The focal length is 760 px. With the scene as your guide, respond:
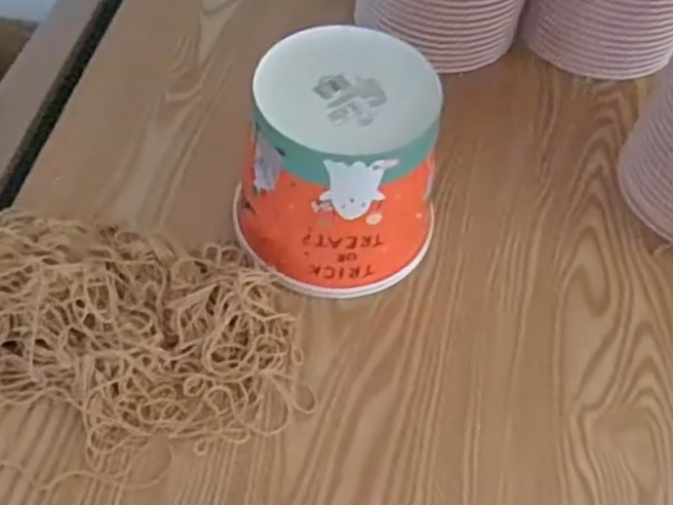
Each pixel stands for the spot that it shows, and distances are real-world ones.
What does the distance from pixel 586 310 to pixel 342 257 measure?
0.203 meters

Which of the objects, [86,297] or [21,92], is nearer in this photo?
[86,297]

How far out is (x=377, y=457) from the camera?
520mm

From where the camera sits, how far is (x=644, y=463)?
0.531 meters

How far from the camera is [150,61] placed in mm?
748

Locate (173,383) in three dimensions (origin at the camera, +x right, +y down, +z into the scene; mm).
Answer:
(-115, 93, 529)

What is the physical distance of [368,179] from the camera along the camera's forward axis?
505 millimetres

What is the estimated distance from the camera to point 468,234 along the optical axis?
0.645 meters

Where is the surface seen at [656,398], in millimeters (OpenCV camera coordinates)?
(234, 108, 562)

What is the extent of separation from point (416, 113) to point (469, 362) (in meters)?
0.189

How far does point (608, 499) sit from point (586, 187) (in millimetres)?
289

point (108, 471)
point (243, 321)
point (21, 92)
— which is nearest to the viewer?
point (108, 471)

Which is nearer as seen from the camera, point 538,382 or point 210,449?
point 210,449

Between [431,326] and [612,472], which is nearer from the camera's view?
[612,472]

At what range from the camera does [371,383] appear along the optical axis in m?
0.555

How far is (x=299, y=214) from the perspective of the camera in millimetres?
542

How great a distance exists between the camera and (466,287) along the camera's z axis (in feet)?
2.016

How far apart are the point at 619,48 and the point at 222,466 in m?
0.551

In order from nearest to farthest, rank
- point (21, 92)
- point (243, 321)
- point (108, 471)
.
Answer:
point (108, 471)
point (243, 321)
point (21, 92)

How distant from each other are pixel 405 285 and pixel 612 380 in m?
0.170

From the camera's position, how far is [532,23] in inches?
30.75

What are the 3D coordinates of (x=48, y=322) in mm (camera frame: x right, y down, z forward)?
(-197, 48, 508)

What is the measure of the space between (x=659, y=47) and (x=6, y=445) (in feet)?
2.178
